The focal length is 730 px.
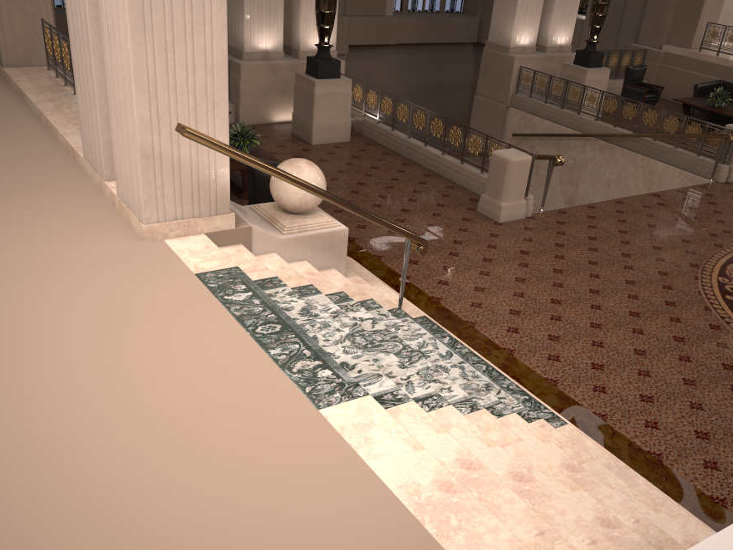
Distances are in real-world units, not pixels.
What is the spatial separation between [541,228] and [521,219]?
1.04ft

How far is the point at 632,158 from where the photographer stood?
13.1 m

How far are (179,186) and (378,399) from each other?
246 centimetres

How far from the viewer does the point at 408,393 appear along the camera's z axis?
454cm

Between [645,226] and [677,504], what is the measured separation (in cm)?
556

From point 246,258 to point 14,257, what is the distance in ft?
5.42

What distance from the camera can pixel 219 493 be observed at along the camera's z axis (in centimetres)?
324

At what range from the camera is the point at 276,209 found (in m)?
6.75

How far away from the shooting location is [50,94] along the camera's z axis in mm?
8835

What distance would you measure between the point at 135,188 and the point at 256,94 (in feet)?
23.5

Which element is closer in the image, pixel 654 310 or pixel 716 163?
pixel 654 310

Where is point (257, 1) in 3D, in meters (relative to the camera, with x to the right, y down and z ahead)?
(-1.73, -4.31, 12.09)

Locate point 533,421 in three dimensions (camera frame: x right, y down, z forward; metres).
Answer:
(1.17, 1.03, 5.05)

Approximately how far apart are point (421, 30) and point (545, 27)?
6.59 m

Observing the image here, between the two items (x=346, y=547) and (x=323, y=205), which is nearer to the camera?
(x=346, y=547)

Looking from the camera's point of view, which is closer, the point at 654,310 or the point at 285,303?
the point at 285,303

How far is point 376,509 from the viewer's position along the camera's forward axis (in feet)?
10.6

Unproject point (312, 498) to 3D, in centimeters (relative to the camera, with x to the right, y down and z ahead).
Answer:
(-24, 102, 325)

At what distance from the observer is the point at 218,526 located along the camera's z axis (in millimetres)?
3054

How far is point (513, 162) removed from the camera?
358 inches

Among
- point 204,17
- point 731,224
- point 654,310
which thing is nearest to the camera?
point 204,17

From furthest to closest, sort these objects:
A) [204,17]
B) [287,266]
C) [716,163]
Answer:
[716,163] → [287,266] → [204,17]

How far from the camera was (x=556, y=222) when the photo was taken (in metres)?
9.56
